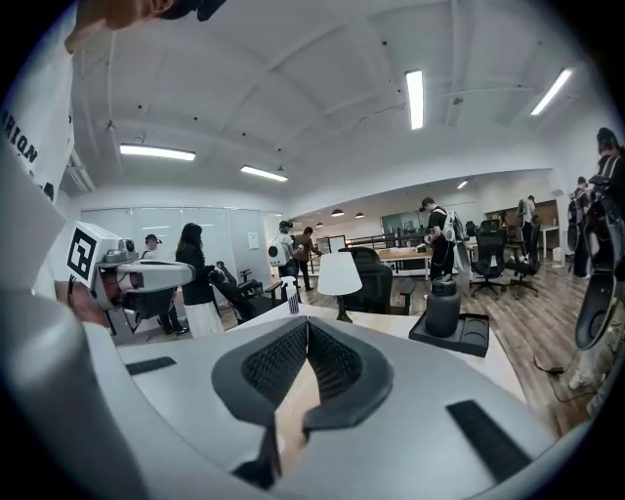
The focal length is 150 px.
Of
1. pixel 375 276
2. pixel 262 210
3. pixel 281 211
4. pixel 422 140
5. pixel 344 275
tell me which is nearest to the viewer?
pixel 344 275

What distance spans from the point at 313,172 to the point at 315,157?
0.453 m

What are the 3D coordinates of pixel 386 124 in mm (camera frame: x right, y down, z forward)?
(1744, -2781, 2577)

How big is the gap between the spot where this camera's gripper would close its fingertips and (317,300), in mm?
3063

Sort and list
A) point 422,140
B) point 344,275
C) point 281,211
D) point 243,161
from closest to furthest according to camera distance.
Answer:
point 344,275 → point 422,140 → point 243,161 → point 281,211

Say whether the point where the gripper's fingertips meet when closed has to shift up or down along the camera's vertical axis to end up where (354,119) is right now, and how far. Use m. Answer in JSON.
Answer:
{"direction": "up", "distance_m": 2.849}

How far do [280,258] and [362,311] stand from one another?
180.7cm

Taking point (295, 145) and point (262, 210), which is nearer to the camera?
point (295, 145)

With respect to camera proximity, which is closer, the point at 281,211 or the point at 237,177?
the point at 237,177

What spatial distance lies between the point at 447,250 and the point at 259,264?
417.5 cm

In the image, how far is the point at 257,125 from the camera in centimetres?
247.5

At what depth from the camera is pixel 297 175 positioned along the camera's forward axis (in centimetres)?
470.0

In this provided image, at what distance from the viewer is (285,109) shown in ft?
7.322

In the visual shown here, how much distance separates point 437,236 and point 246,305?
2.544 meters

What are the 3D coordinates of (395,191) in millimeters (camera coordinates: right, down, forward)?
(2160, -1366, 3272)

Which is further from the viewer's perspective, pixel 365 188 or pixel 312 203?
pixel 312 203

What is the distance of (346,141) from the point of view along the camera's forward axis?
3.275 metres

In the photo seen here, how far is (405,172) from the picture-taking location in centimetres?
285.2

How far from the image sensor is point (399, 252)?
2.602 metres

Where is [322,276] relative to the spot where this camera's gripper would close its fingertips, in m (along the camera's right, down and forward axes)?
(0.069, 0.093, 0.587)

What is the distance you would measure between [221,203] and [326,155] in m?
3.216

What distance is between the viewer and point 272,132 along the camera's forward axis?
2.777m

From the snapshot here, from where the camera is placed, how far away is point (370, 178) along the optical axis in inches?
132.08

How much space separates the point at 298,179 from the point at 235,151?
2.183 metres

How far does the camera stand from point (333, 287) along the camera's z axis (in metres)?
0.635

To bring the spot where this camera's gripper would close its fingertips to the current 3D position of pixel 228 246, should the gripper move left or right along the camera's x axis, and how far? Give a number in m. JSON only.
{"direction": "left", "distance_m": 2.014}

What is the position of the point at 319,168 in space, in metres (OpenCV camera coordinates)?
(0.305, -2.348, 4.140)
